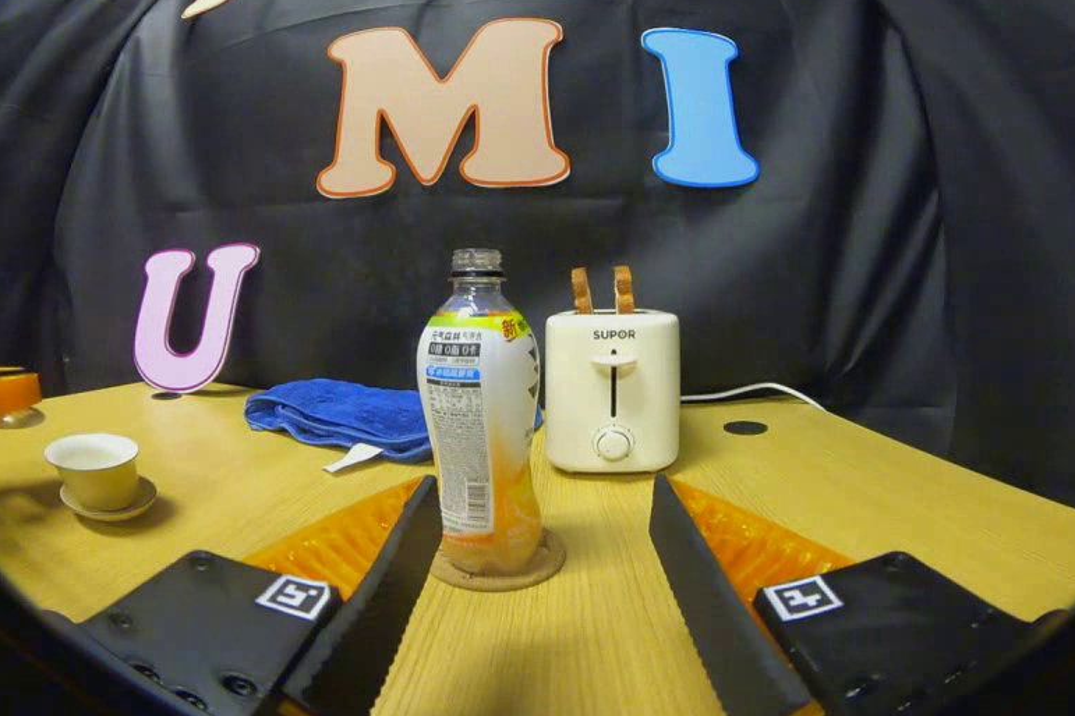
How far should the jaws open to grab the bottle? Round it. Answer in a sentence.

The bottle is approximately 2 inches in width.

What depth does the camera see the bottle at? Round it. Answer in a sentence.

Seen from the camera, the bottle lies at a depth of 8 inches.

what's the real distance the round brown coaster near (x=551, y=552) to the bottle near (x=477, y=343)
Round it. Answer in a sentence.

The actual distance between the round brown coaster near (x=551, y=552) and the bottle near (x=477, y=343) is close to 7 inches.

